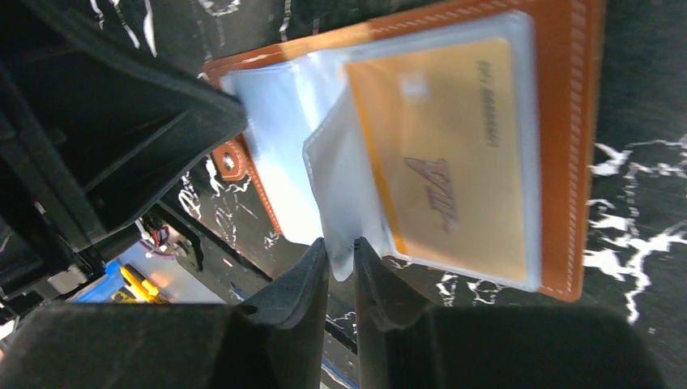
The lateral offset of the leather at (x=569, y=19) from the gripper fingertips is 5.4 cm right.
